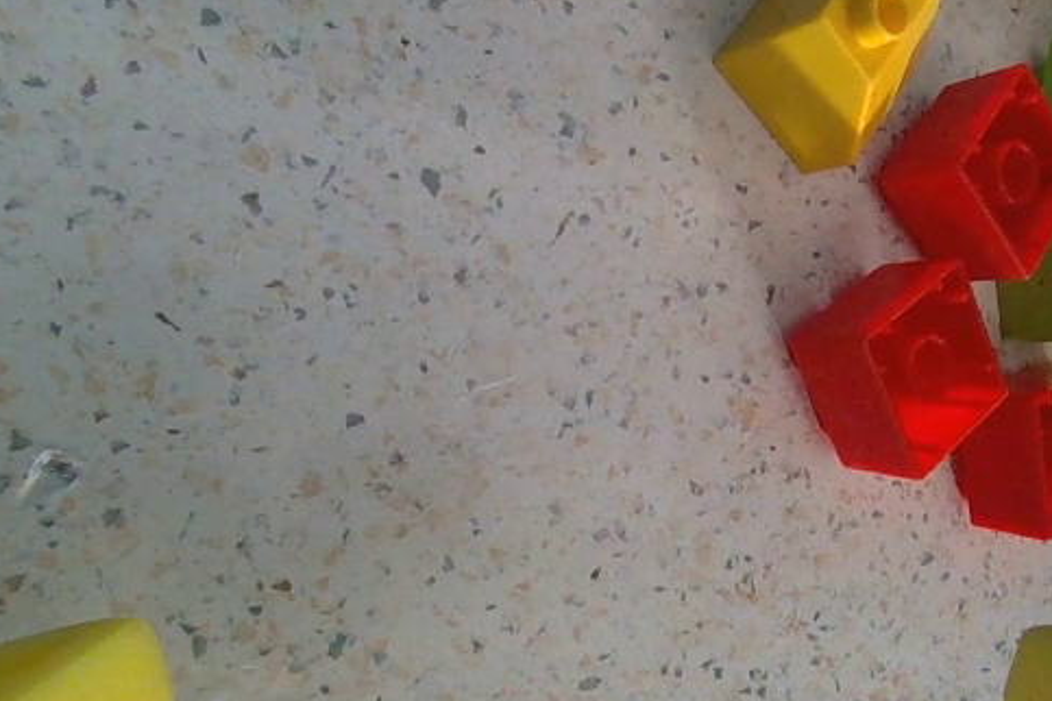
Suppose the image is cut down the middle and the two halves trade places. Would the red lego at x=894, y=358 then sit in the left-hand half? Yes.
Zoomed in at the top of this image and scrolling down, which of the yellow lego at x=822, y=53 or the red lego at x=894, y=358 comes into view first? The yellow lego.
